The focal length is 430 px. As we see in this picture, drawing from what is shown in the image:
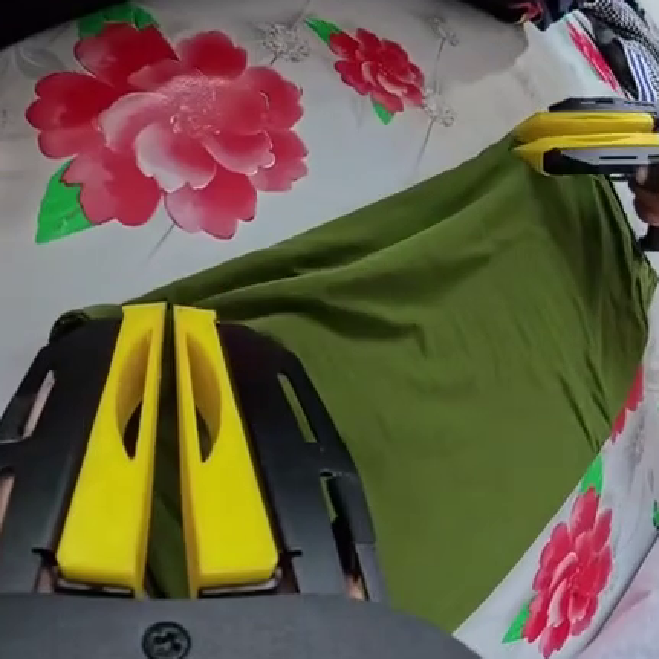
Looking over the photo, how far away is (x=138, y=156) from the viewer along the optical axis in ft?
0.63

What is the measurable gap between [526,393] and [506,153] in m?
0.19

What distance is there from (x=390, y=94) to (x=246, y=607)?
331 mm

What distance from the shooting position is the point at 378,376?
0.756 ft

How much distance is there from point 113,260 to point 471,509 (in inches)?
9.57

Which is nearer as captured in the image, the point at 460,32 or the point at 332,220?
the point at 332,220

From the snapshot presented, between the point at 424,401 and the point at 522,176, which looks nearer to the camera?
the point at 424,401

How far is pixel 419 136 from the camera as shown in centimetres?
30.4

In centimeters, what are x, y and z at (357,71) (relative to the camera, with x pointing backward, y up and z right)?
(-28.9, 18.6, 3.1)

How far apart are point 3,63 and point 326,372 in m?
0.25

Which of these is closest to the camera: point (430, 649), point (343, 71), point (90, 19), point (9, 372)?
point (430, 649)

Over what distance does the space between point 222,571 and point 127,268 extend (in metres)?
0.16

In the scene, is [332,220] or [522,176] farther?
[522,176]

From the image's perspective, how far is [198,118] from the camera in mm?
215

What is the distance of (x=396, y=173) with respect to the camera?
0.28 metres

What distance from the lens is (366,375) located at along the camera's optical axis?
8.94 inches

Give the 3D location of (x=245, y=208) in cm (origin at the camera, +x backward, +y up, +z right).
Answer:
(-21.8, 6.4, -4.2)

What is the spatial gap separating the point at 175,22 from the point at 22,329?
0.712ft

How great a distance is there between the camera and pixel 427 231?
26.4 cm

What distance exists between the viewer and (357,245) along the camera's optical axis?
239mm

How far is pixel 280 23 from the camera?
0.868ft

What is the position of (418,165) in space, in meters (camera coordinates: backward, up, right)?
(-0.294, 0.111, 0.067)

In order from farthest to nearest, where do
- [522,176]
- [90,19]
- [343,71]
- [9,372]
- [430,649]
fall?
[522,176]
[343,71]
[90,19]
[9,372]
[430,649]
